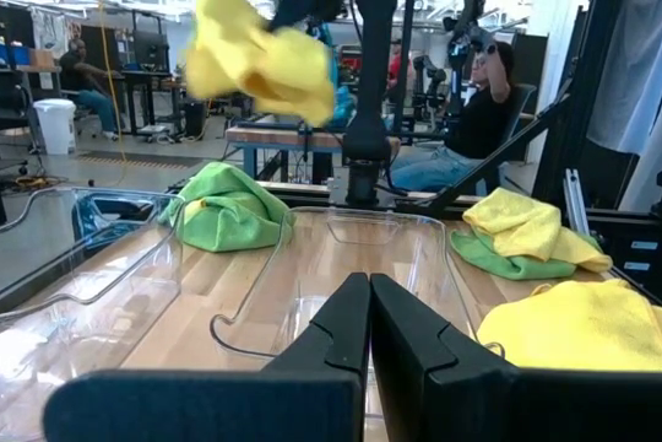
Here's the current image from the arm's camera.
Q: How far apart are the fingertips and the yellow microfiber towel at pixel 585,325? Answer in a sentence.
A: The Euclidean distance from the gripper fingertips to the yellow microfiber towel at pixel 585,325 is 10.8 in.
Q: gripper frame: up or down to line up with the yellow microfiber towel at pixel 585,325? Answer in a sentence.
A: For pointing at the yellow microfiber towel at pixel 585,325, the required vertical shift in the gripper's own frame is down.
